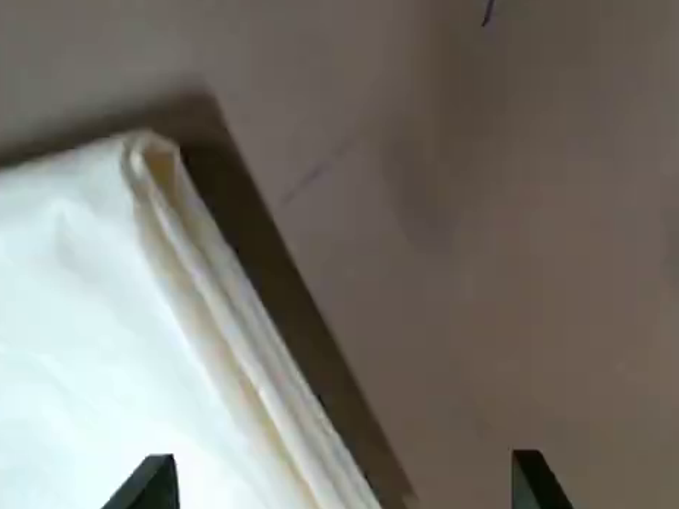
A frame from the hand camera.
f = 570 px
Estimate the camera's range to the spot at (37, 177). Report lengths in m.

0.186m

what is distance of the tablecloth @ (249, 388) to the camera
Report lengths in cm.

21.0cm

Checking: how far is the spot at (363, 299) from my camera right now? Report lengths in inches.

7.7in

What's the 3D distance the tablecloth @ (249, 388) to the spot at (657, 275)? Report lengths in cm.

14.3cm

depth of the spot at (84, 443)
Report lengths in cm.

30.0cm

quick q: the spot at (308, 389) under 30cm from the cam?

Yes

